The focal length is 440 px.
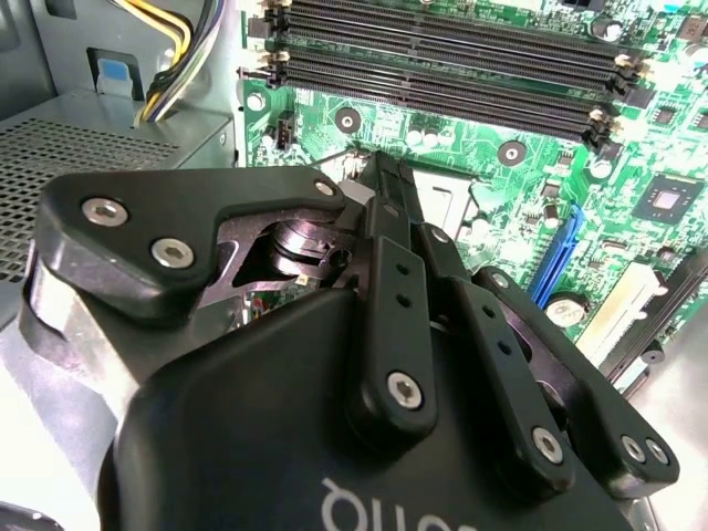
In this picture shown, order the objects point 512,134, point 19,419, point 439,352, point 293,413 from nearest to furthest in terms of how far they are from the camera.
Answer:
1. point 293,413
2. point 439,352
3. point 19,419
4. point 512,134

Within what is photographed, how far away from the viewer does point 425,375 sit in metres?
0.074

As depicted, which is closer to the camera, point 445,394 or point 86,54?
point 445,394

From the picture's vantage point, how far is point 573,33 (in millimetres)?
163

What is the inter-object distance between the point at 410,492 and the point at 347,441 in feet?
0.038

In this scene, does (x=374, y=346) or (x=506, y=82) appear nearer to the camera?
(x=374, y=346)

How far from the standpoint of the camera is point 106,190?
0.078 m

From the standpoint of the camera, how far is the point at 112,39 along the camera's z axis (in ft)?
0.678

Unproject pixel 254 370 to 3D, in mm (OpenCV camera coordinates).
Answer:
(-15, 17, 68)

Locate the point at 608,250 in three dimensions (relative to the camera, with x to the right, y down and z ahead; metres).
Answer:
(0.126, -0.006, 0.213)

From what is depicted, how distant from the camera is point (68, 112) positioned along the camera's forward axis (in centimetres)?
20.3

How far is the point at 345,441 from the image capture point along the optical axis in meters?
0.065

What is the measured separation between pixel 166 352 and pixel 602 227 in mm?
206

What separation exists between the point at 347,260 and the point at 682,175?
6.30 inches

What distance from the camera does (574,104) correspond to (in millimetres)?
172

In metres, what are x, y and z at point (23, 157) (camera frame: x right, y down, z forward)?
(-0.128, -0.041, 0.169)

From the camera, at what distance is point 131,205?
0.079 metres

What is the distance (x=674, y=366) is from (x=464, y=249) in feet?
0.480

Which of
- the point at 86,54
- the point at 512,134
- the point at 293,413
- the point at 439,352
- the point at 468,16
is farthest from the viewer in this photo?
the point at 86,54

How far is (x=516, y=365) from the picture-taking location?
0.089 m

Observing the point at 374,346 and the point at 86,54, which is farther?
the point at 86,54

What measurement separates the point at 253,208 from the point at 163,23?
0.098 m

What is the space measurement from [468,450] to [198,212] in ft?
0.218
